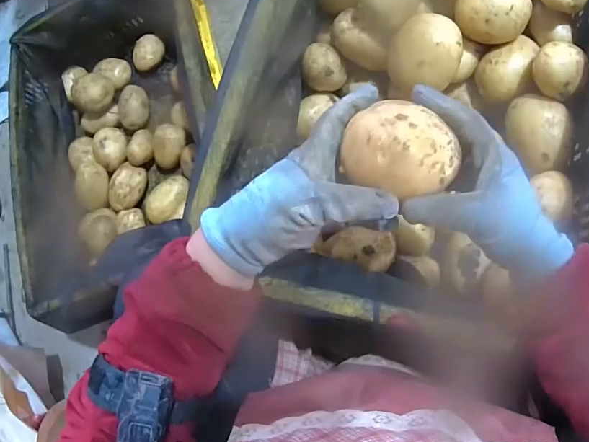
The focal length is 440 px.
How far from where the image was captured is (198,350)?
315 millimetres

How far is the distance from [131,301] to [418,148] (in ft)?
0.769

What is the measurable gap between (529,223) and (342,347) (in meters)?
0.354

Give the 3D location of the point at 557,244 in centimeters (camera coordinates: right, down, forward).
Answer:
(19.8, 1.5, 29.1)

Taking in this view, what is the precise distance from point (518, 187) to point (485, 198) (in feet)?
0.097

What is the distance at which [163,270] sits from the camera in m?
0.298

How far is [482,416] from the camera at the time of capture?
28.6 cm

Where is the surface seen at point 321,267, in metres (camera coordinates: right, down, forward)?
(0.022, 0.039, 0.370)

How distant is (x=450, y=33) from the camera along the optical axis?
439 millimetres

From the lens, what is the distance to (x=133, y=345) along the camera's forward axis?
0.296 meters

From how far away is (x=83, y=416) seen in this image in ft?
0.934

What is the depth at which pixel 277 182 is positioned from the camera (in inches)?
11.94

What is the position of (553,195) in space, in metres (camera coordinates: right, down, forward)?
(0.275, -0.031, 0.415)

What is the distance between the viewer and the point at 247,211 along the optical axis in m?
0.302

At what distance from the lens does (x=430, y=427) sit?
25.2cm

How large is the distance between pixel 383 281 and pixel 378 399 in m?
0.103
